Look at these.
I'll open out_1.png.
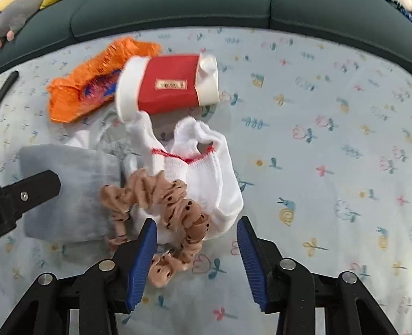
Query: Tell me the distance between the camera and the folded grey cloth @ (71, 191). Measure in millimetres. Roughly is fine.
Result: About 129mm
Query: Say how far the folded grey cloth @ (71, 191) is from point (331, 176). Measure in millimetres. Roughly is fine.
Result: About 201mm
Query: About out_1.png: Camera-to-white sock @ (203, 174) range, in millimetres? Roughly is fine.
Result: About 149mm
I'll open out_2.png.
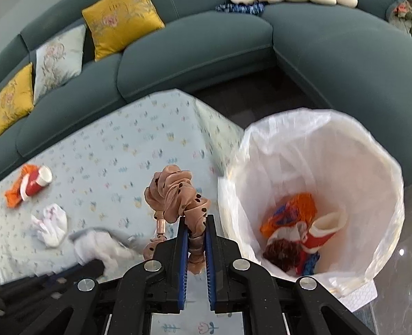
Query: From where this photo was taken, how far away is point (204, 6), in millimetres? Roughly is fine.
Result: About 1008mm
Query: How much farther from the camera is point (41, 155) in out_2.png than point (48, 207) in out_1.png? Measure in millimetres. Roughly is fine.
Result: 393mm
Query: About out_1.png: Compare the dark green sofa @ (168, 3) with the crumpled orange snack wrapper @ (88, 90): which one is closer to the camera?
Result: The crumpled orange snack wrapper
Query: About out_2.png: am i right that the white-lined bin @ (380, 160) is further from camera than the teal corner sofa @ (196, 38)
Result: No
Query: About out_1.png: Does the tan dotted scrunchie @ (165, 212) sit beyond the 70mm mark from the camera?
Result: Yes
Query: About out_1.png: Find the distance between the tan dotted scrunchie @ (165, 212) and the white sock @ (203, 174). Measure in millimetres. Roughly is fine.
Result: About 39mm
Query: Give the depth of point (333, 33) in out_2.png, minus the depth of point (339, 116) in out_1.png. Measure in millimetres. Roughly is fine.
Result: 365mm
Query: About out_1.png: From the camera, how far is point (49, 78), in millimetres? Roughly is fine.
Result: About 256mm
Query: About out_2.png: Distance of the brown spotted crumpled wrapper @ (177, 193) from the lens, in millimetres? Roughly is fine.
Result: About 112mm
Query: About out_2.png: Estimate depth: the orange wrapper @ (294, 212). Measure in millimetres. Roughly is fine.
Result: About 414mm
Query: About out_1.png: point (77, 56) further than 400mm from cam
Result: No
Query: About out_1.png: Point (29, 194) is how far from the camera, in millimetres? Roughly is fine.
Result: About 93mm
